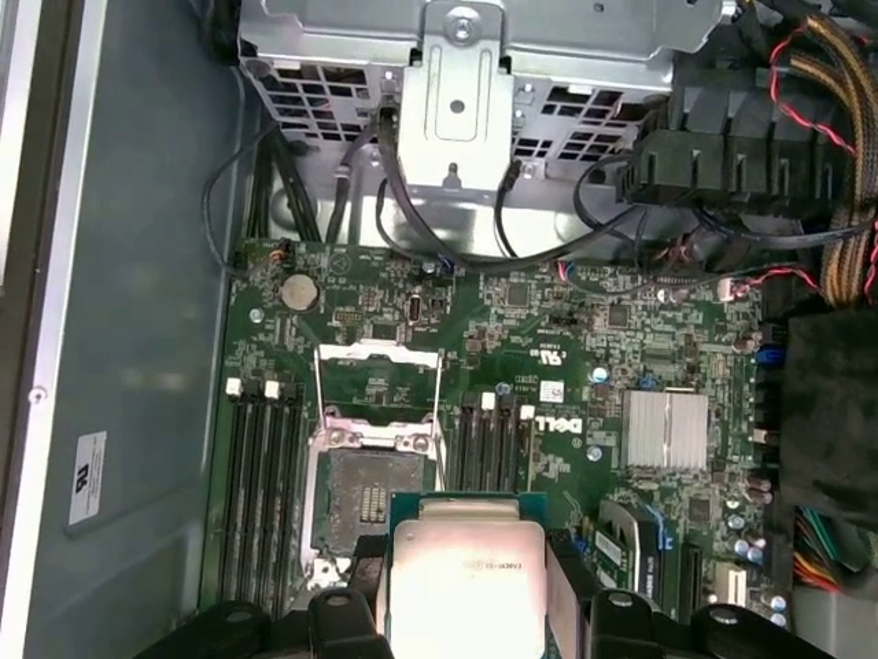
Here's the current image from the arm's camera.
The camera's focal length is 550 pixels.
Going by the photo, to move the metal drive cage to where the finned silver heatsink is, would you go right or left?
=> right
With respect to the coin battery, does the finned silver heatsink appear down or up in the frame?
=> down
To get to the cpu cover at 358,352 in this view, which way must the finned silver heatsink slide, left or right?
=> left
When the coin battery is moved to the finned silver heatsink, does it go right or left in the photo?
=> right
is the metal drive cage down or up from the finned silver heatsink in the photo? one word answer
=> up
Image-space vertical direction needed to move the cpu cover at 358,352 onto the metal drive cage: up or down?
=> up
